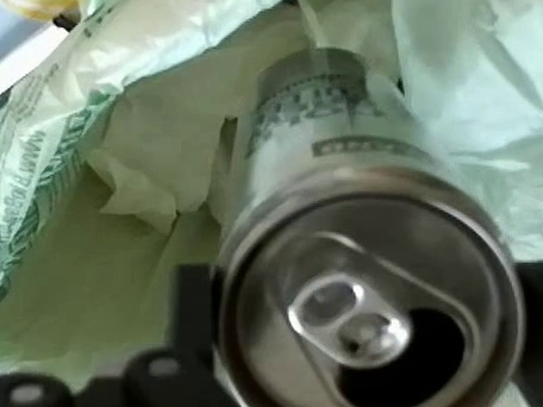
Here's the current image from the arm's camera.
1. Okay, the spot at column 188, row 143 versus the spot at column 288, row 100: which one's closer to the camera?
the spot at column 288, row 100
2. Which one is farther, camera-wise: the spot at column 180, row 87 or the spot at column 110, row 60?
the spot at column 180, row 87
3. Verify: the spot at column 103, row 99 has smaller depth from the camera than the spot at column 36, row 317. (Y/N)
Y
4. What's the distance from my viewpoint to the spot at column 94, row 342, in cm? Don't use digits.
thirty-eight centimetres
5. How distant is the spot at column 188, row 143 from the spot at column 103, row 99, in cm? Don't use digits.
fourteen centimetres
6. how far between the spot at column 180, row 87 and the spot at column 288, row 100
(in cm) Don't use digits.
twenty-one centimetres
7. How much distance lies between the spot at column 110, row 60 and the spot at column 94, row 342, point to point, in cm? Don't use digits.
fifteen centimetres
